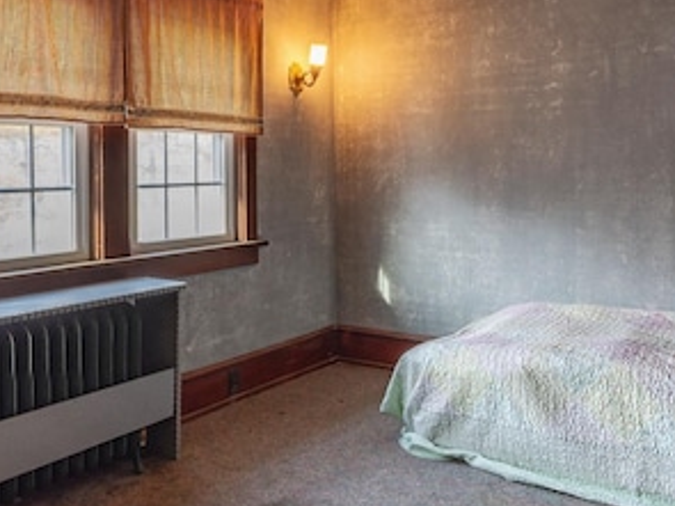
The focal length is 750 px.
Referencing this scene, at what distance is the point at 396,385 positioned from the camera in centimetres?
362

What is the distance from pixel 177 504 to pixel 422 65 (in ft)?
9.66

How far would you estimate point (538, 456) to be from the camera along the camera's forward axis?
3.20m

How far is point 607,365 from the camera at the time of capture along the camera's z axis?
3.08 m

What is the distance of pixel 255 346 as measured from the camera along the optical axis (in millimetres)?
4377

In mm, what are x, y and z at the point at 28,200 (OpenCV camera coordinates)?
(-1340, -232, 3178)

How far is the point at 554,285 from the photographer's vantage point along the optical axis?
432 cm

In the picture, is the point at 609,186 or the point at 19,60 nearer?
the point at 19,60

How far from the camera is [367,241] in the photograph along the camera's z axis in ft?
16.2

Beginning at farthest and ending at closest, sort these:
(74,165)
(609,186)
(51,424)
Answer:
(609,186) > (74,165) > (51,424)

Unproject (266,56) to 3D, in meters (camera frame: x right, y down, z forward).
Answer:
(-0.43, -1.18, 4.36)

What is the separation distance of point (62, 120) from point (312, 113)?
77.4 inches

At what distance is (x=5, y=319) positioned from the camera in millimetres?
2611

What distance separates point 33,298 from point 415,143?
2.59 metres

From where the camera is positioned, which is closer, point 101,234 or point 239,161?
point 101,234

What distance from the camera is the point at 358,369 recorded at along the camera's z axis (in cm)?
489

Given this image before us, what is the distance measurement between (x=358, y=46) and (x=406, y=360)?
2.23 meters

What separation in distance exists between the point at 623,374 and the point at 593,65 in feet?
6.10

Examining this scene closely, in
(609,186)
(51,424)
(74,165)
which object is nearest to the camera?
(51,424)

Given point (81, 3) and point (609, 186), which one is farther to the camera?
point (609, 186)

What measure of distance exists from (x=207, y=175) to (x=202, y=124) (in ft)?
1.28

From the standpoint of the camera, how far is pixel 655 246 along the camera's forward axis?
13.2 ft

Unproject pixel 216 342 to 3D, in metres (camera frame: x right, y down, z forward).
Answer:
(-0.66, 0.47, 4.09)
